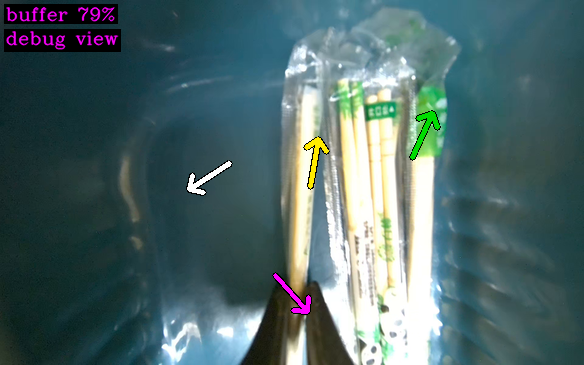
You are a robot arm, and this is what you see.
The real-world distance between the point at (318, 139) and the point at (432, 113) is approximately 1.7 inches.
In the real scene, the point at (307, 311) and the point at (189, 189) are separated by 2.6 inches, point to point.
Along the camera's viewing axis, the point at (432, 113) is 3.0 inches out.
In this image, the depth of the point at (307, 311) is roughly 3.0 inches.
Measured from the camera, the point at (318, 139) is 3.1 inches away.
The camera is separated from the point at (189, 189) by 3.3 inches.
